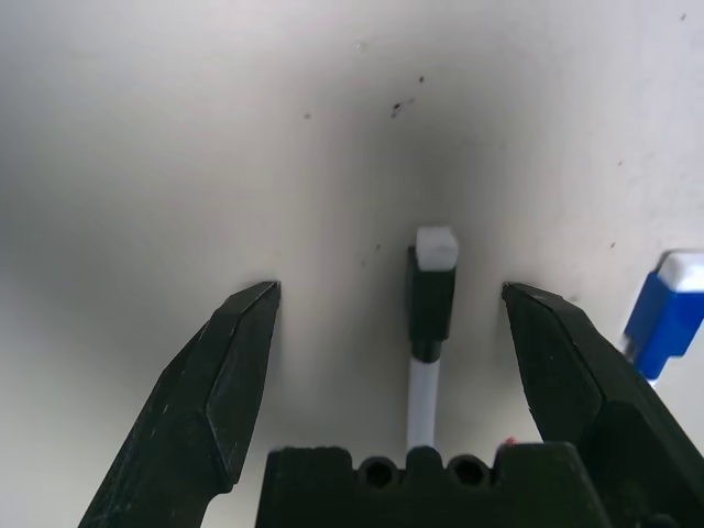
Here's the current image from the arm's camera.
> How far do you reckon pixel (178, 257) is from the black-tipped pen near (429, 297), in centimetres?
6.4 cm.
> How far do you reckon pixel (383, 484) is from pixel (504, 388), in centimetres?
8.3 cm.
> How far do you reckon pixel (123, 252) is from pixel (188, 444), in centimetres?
5.8 cm.
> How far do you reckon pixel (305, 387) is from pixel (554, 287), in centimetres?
7.7 cm.
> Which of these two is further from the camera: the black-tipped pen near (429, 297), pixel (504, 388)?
Pixel (504, 388).
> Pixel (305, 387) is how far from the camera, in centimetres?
13.3 cm.
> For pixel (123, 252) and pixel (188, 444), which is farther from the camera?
Pixel (123, 252).
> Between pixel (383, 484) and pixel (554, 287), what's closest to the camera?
Pixel (383, 484).
